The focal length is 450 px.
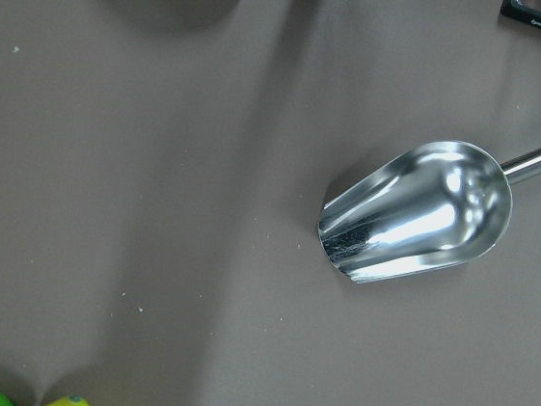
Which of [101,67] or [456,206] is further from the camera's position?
[101,67]

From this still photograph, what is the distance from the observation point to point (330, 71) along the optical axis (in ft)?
1.254

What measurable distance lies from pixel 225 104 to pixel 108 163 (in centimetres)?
11.1

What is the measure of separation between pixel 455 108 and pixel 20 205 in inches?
15.00

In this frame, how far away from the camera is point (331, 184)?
0.381 meters

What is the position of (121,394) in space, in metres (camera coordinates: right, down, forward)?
(-0.124, 0.161, 0.378)

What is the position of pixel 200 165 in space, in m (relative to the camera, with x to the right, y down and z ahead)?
(-0.060, -0.032, 0.381)

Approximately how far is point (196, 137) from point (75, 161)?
104mm

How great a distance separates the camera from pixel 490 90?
382 millimetres

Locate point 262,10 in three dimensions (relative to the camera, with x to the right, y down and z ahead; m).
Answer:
(-0.007, -0.167, 0.382)

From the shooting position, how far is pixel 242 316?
0.380 m

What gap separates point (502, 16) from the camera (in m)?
0.383

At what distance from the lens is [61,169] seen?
0.380 meters

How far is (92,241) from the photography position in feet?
1.245

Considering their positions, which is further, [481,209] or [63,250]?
[63,250]

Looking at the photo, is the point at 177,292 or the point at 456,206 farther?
the point at 177,292

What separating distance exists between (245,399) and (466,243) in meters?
0.223

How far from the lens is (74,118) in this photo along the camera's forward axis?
0.380 metres

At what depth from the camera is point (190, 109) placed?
38.1 cm

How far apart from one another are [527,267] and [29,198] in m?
0.429

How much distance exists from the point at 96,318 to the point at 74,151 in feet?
0.467
